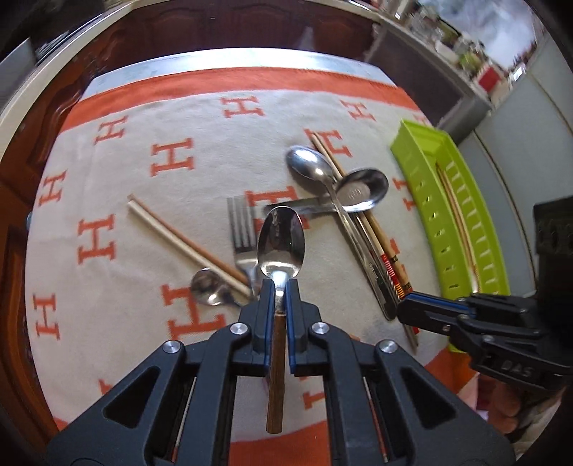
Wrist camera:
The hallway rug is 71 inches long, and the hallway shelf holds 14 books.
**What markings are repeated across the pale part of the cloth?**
Orange H-like shapes

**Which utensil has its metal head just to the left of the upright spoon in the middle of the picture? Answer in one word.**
Fork

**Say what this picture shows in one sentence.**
A black gripper holds a spoon over a cloth-covered table scattered with cutlery and chopsticks, with a green container on the right.

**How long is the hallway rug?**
71 inches

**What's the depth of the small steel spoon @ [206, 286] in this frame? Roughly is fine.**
approx. 0.15 m

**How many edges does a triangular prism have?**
Nine edges

